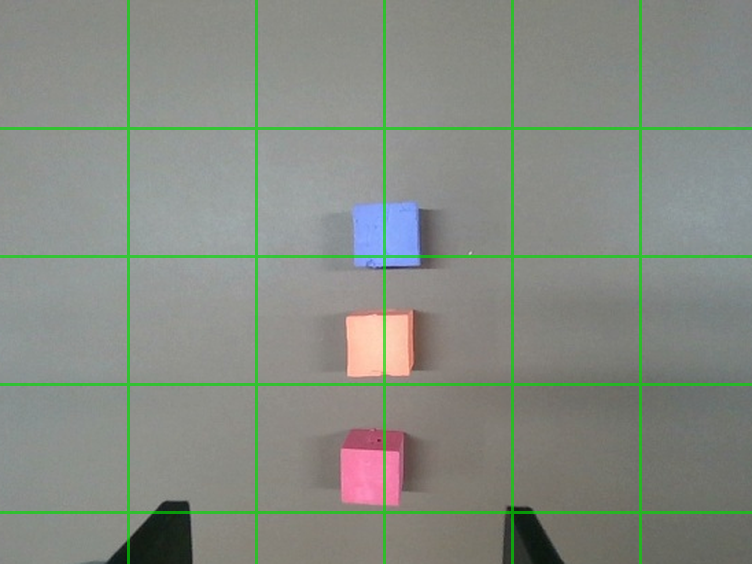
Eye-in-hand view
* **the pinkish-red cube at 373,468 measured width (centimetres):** 6.4
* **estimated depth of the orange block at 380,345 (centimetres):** 51.9
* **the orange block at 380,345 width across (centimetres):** 6.6
